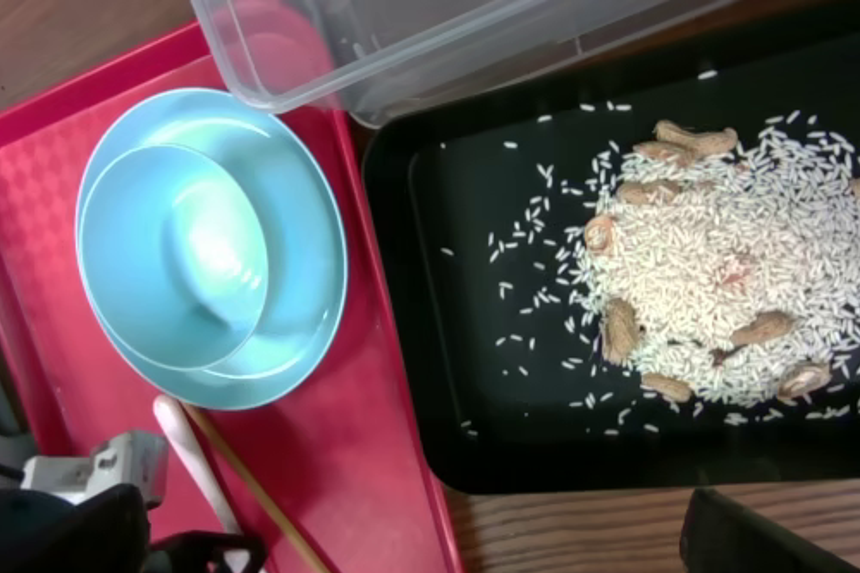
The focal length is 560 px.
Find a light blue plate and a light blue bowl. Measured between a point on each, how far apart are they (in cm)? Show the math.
Light blue plate: pixel (196, 119), depth: about 31.4 cm
Light blue bowl: pixel (172, 246), depth: about 34.4 cm
Difference across the image: about 7.4 cm
Depth difference = 34.4 - 31.4 = 3.0 cm
Distance = sqrt(difference across the image^2 + depth difference^2) = sqrt(7.4^2 + 3.0^2) = 8.0 cm
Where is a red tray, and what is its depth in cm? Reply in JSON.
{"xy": [325, 444], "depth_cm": 34.5}
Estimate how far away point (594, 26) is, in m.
0.25
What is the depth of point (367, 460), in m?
0.34
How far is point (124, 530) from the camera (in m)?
0.09
